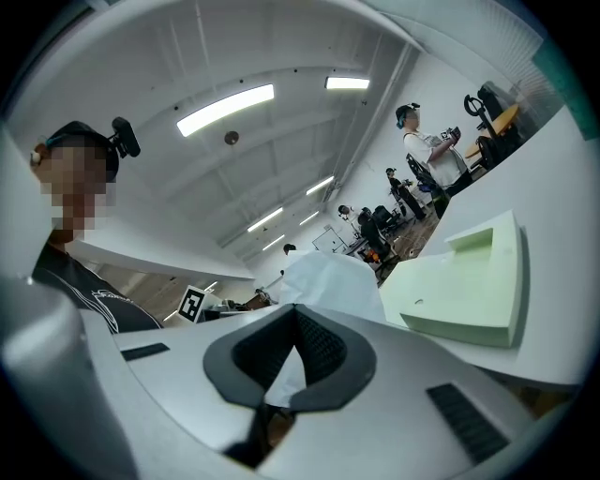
Which is further into the scene, the spot at (260, 161) or the spot at (259, 266)?

spot at (259, 266)

Which is further into the scene, the spot at (276, 133) or the spot at (315, 168)?

spot at (315, 168)

Which is further into the scene, the spot at (370, 124) or the spot at (371, 163)?

spot at (371, 163)

I'd like the distance from the camera to the spot at (275, 214). Use m. Digits only.

4.4

How far is it from the spot at (276, 133) over to the spot at (260, 161) (m)? Digits only.

0.9

